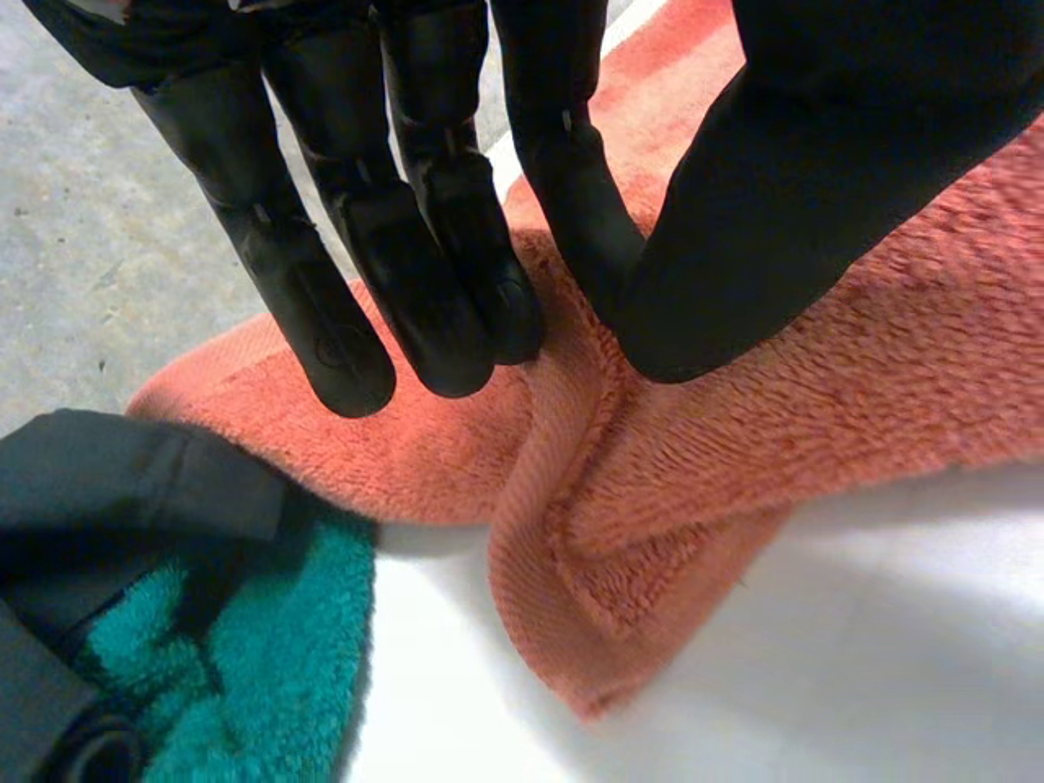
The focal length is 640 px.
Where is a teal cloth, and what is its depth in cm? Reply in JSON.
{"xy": [230, 653], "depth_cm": 19.0}
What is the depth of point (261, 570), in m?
0.211
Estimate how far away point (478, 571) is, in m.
0.169
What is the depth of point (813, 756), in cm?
9.2
